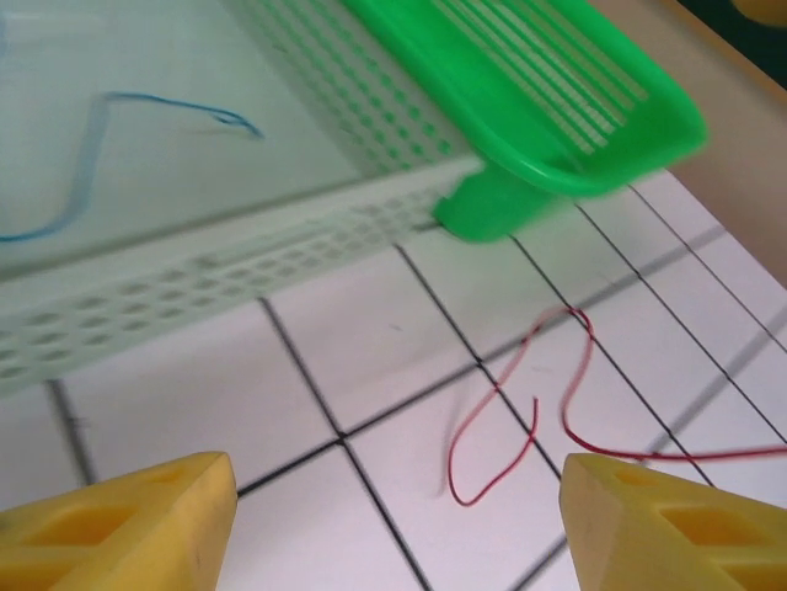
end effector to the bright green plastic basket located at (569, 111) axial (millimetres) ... 413
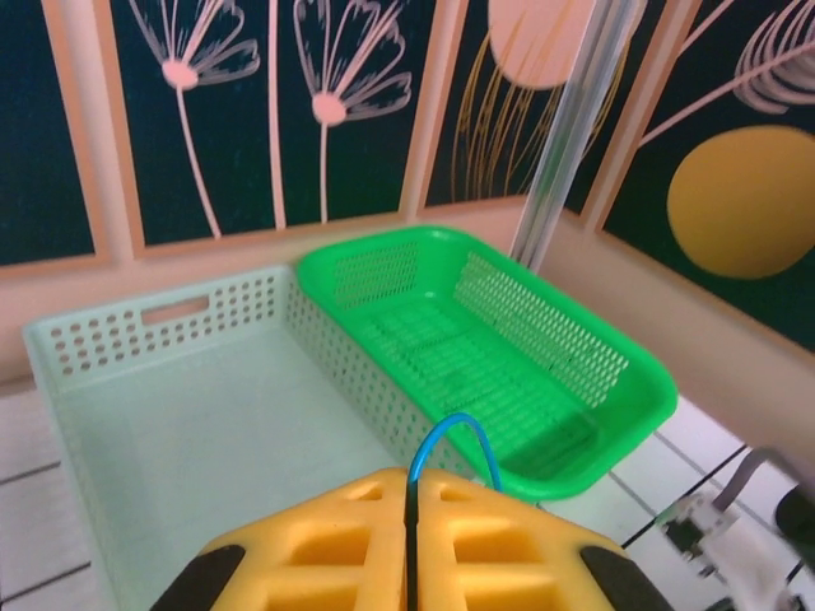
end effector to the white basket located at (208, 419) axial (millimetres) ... 311
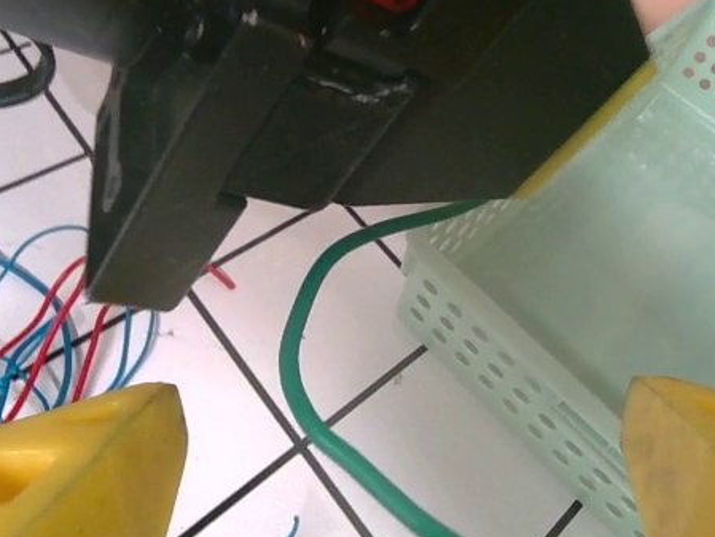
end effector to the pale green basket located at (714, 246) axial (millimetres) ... 272
